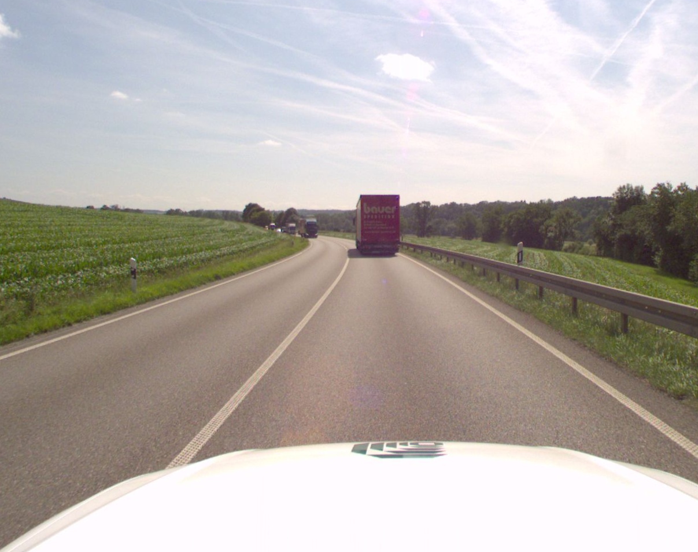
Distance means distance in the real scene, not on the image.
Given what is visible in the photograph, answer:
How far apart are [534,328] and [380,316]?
2.84 meters

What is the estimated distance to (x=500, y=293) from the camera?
42.3 feet

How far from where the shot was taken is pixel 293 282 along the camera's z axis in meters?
17.7

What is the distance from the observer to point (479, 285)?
15047mm

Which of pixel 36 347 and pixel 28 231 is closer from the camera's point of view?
pixel 36 347

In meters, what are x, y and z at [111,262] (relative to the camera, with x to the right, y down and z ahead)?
(-11.16, -0.73, 27.69)

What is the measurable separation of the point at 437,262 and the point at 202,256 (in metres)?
18.7

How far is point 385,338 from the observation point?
818 centimetres

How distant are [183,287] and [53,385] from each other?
9805 millimetres

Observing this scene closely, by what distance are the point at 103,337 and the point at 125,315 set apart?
8.01ft

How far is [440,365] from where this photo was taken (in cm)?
641

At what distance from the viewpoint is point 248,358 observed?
7.11 metres

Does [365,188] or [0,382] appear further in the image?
[365,188]

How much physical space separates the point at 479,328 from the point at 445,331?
550 mm

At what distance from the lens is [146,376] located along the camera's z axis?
646 centimetres

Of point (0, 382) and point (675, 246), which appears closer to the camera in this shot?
point (0, 382)

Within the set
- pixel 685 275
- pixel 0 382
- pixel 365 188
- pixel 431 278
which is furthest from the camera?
pixel 685 275

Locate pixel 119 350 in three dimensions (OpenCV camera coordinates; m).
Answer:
(-3.08, 0.98, 8.05)

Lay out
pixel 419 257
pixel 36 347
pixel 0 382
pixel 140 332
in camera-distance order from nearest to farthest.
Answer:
1. pixel 0 382
2. pixel 36 347
3. pixel 140 332
4. pixel 419 257

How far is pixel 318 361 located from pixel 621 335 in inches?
149

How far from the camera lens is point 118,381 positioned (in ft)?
20.6

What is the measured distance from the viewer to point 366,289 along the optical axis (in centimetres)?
1496

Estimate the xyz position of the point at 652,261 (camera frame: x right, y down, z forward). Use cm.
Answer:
(4255, -195, 7525)
